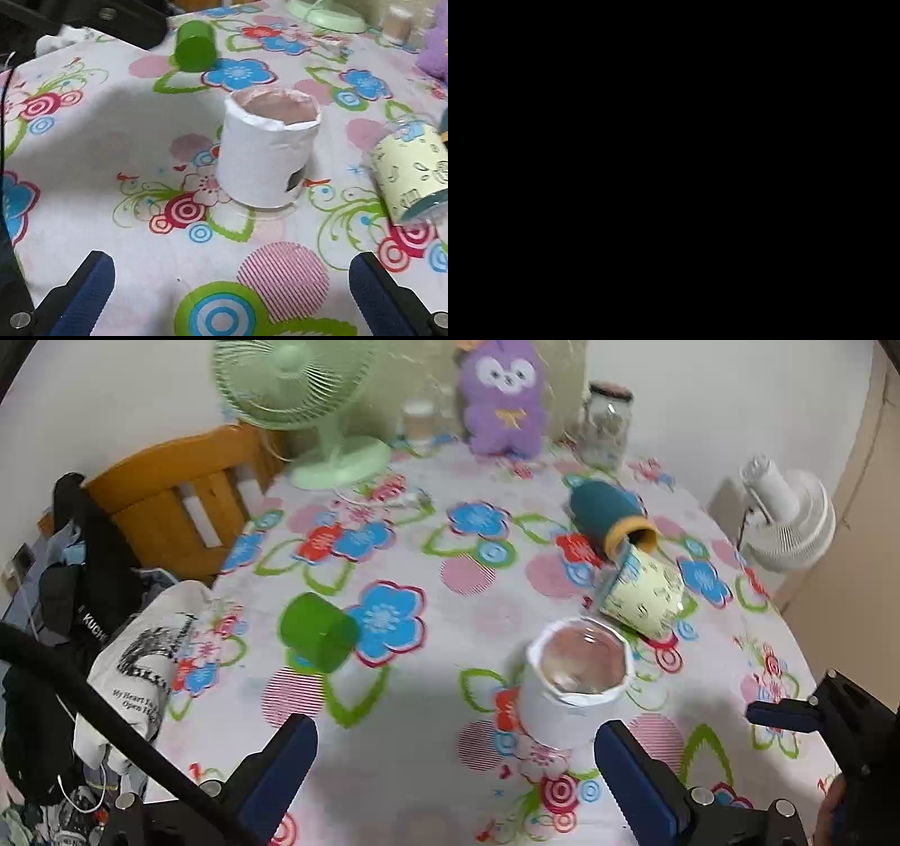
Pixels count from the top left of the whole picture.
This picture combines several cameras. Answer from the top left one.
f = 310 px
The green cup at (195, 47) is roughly 5 centimeters across.
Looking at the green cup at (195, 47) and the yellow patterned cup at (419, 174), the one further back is the green cup.
